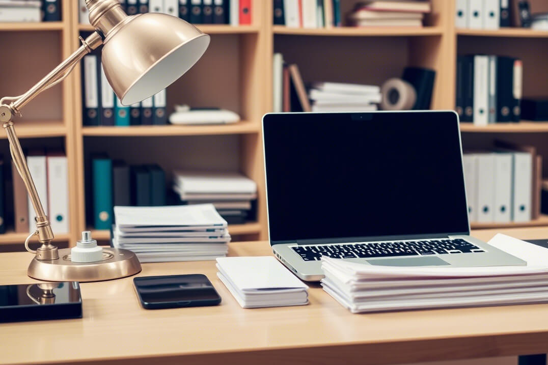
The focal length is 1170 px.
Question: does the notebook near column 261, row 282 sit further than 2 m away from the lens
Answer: No.

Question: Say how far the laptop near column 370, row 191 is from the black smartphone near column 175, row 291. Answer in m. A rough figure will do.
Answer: 0.4

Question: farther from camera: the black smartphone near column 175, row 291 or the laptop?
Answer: laptop

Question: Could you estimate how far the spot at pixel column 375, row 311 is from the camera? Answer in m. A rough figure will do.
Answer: 1.5

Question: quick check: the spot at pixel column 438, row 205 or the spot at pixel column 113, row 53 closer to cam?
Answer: spot at pixel column 113, row 53

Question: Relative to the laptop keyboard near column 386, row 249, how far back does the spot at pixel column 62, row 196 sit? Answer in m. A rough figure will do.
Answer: 0.8

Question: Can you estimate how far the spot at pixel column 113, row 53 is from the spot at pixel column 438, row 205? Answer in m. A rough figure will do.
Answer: 0.6

